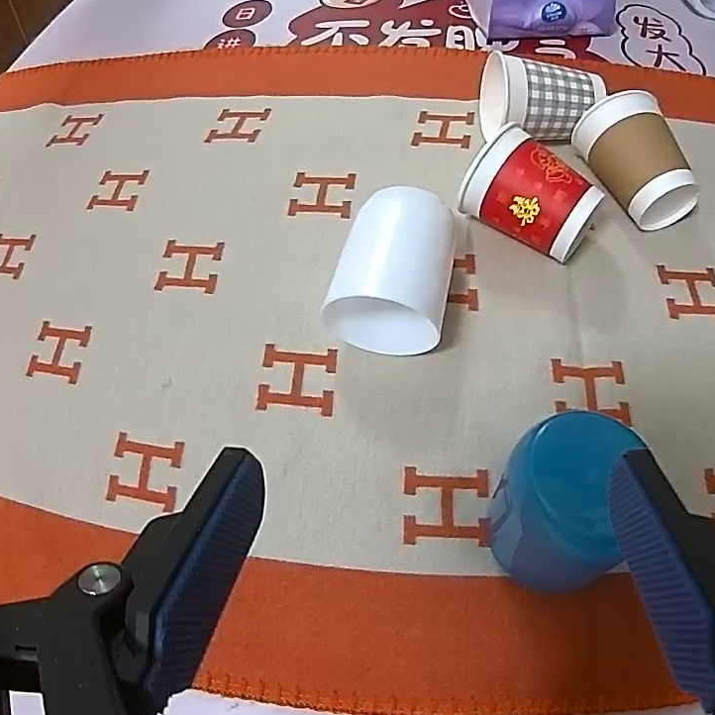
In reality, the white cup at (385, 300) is 6.7cm wide.
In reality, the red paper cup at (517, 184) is 8.5cm wide.
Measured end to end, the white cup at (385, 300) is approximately 10.7cm.
